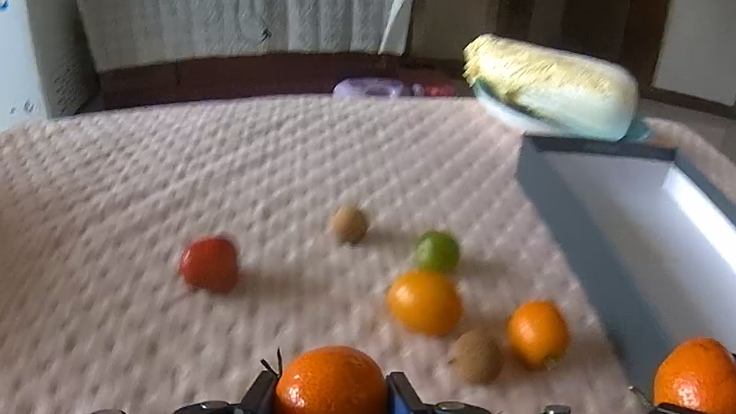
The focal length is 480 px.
which nearer the red fruit located at [209, 264] or the pale blue plate:
the red fruit
the small brown fruit located at [349, 225] to the yellow-orange fruit located at [425, 302] straight line:
3 inches
nearer of the yellow-orange fruit located at [425, 302] and the small brown fruit located at [349, 225]:
the yellow-orange fruit
closest between the Chinese cabbage and the grey box:
the grey box
distance from the pale blue plate located at [502, 115] to the pink quilted cover located at [44, 318]:
17 inches
the small orange fruit located at [538, 335] or the green fruit located at [436, 251] nearer camera:
the small orange fruit
the pink quilted cover distance from lens:
10 inches
